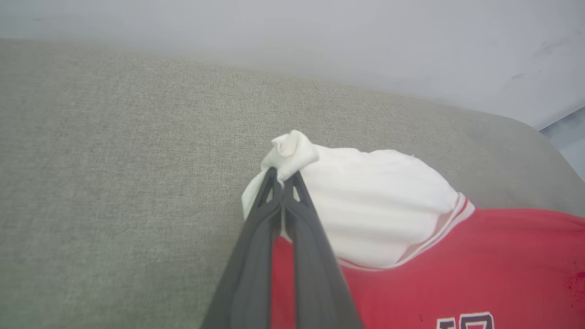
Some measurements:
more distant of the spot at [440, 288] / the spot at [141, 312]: the spot at [440, 288]
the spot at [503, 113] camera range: 69.0cm
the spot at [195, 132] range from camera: 20.2cm
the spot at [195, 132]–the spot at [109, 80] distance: 10.5cm
